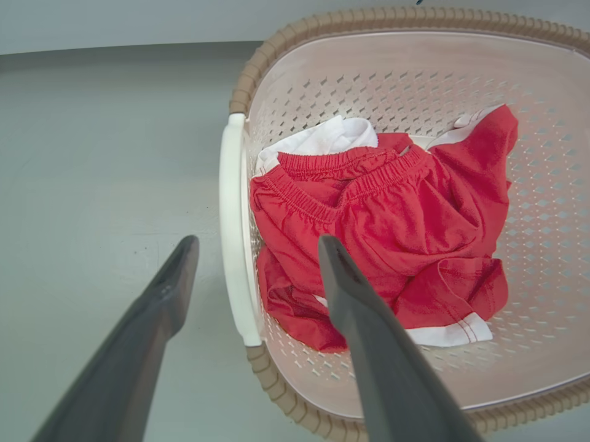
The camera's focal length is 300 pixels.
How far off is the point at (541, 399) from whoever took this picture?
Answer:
18.5 cm
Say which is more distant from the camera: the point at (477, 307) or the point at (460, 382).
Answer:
The point at (477, 307)
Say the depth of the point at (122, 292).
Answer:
25.5 cm
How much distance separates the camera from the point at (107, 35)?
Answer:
24.3 cm
